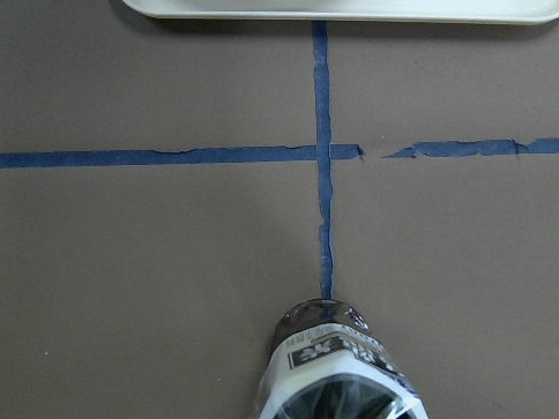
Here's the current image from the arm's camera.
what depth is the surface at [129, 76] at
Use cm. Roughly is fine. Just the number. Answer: 36
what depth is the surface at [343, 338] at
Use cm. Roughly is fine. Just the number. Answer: 24
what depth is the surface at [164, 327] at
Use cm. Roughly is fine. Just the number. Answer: 35
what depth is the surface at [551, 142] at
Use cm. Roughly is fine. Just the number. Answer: 34
